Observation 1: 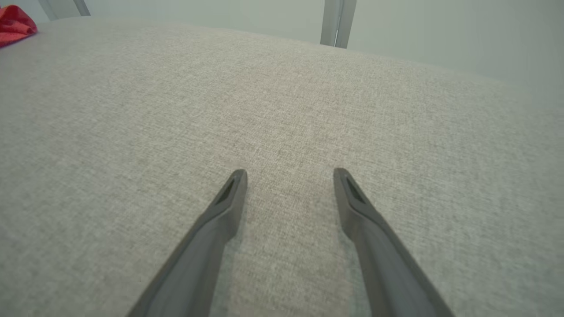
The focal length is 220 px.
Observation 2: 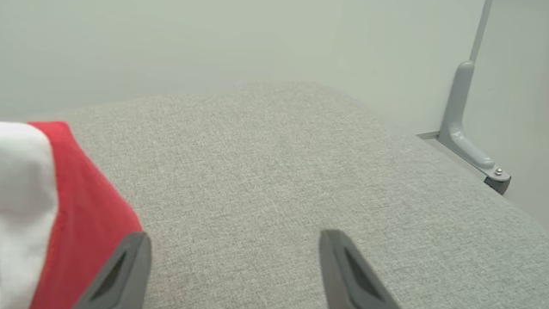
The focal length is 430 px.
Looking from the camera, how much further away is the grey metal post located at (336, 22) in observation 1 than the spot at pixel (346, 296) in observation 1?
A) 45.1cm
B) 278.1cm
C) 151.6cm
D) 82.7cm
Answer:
A
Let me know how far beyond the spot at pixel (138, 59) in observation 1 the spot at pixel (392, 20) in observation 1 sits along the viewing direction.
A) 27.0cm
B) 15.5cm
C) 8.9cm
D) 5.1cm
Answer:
A
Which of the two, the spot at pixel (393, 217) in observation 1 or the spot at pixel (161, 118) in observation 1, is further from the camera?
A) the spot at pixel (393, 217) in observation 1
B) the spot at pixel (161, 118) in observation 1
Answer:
B
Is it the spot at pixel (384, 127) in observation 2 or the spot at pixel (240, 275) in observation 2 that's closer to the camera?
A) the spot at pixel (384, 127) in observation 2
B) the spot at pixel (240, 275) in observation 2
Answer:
B
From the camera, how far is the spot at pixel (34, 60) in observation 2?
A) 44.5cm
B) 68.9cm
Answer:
B
